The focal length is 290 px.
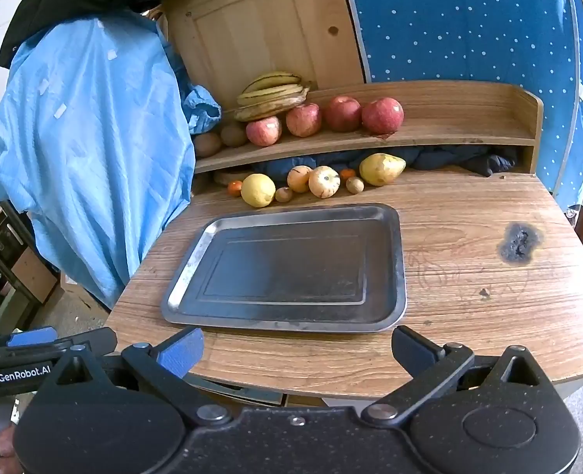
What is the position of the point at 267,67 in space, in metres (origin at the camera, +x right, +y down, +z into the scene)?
(-0.049, -0.337, 0.505)

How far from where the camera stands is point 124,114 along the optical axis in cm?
42.9

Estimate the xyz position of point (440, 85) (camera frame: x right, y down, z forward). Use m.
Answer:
(0.268, -0.282, 0.428)

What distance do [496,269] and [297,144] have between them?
1.226ft

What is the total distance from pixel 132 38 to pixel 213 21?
0.538 ft

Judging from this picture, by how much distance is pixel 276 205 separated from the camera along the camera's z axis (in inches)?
19.27

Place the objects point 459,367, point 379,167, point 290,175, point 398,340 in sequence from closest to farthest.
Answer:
point 459,367, point 398,340, point 379,167, point 290,175

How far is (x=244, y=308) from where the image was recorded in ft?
1.11

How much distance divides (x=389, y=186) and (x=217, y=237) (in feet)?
0.95

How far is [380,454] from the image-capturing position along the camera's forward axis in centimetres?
4.0

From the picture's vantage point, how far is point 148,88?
47.0 centimetres

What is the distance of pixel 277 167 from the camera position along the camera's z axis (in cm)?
50.5

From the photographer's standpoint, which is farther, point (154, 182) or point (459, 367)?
point (154, 182)

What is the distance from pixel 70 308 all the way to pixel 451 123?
2383 millimetres

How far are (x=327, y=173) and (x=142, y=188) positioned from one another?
13.41 inches

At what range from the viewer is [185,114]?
531 mm

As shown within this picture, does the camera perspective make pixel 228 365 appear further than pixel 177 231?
No

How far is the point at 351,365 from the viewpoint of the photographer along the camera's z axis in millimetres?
250

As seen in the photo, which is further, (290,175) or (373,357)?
(290,175)

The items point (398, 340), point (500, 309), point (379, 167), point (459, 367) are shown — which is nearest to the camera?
point (459, 367)

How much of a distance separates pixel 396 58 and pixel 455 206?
287mm

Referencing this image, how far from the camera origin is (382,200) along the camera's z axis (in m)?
0.43

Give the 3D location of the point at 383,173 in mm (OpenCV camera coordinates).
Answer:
(140, -99, 424)
